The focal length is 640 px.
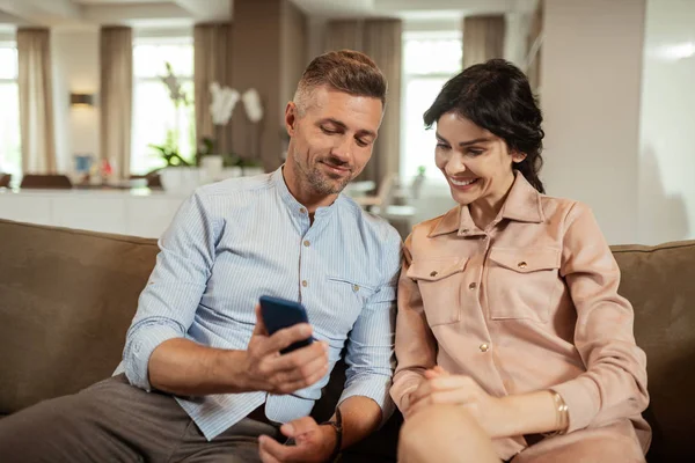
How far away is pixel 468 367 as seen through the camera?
1.30m

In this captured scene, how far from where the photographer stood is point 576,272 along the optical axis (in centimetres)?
128

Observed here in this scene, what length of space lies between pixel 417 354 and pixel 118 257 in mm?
872

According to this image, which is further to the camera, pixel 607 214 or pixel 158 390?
pixel 607 214

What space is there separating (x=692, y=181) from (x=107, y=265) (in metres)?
3.19

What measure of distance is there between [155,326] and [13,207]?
2.34 m

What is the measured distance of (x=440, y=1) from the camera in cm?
834

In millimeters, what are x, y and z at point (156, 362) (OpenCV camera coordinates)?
(-372, 257, 1248)

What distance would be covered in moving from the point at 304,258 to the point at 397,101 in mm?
7843

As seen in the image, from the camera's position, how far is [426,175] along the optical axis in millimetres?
9398

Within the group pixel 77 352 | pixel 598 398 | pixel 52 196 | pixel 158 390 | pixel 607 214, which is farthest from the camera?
pixel 607 214

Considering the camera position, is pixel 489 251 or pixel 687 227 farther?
pixel 687 227

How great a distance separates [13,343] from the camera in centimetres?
172

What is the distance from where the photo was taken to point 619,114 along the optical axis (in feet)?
12.4

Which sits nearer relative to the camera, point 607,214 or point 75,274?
point 75,274

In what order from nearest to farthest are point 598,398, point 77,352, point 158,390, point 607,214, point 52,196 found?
point 598,398
point 158,390
point 77,352
point 52,196
point 607,214

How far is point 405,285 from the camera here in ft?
4.86

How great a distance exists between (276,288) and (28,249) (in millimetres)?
799

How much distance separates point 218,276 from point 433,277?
1.58 ft

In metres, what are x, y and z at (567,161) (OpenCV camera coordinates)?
(1.35, -0.43, 3.92)

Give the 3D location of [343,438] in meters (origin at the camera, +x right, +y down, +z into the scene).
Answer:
(-0.01, 0.42, 1.30)

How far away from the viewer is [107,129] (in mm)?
9906

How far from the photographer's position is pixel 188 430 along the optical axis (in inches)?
52.0
